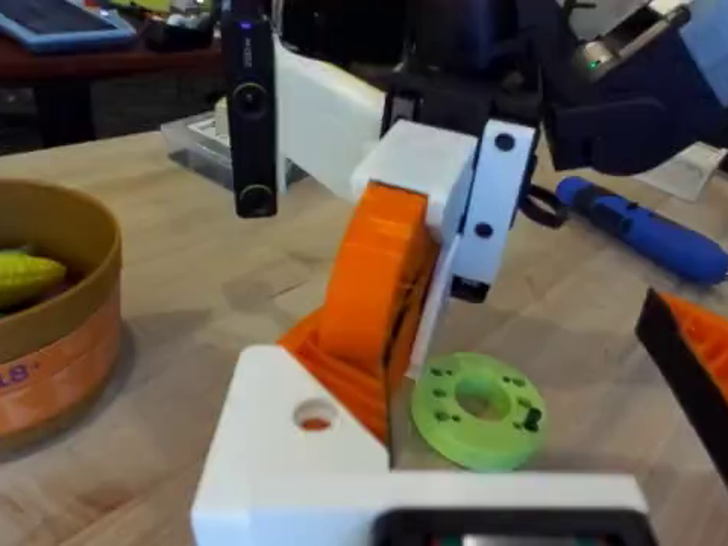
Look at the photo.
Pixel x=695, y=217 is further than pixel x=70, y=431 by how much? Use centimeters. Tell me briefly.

I'd say 35.7 centimetres.

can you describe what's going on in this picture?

a robot arm with white, black and orange parts is reaching over a light wooden table. there's a green disc with holes in it, a round orange-brown container with something yellow inside, and a blue tool-like object lying further back. part of another gripper, white and orange, shows at the bottom and right edges.

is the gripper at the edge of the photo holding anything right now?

it doesn't look like it's holding anything.

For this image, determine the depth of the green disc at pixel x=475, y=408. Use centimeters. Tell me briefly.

Somewhere near 35.9 centimetres.

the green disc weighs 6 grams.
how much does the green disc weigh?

it weighs 6 grams.

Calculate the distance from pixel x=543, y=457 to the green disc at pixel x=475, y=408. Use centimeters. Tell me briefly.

I'd say 5.2 centimetres.

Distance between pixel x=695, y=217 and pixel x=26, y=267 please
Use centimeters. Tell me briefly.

It comes to 69.7 centimetres.

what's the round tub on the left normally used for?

it's normally used for holding or storing things.

